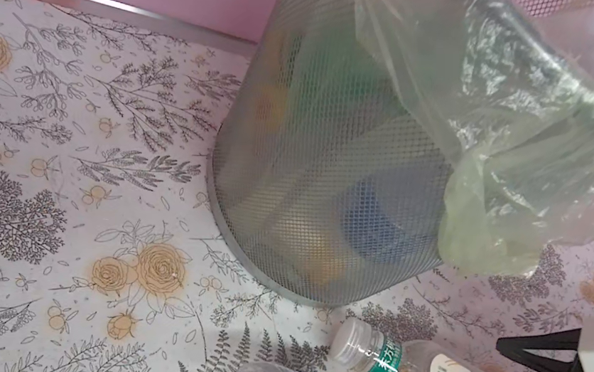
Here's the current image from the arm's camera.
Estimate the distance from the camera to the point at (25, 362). 298 mm
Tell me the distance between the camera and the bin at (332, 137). 291 mm
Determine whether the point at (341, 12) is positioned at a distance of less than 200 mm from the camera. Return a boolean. false
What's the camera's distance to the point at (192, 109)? 471 mm
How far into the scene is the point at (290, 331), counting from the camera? 409 mm
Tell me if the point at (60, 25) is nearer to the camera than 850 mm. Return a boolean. true
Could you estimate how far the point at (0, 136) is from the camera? 366 mm
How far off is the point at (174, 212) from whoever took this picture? 408 mm
